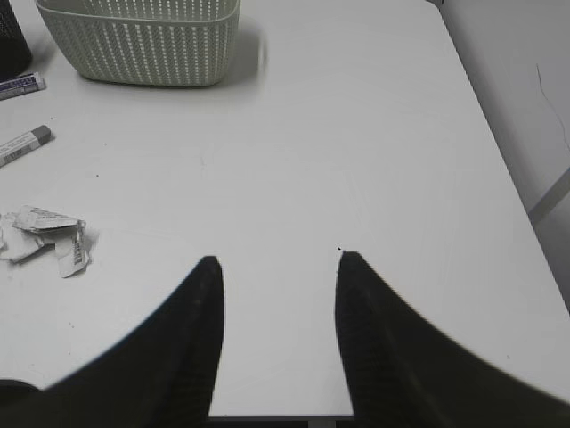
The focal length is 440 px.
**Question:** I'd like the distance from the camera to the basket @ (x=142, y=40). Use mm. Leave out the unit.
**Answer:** 448

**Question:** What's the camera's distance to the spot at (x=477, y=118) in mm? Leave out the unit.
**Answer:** 517

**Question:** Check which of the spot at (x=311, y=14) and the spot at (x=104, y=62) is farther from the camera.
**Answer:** spot at (x=311, y=14)

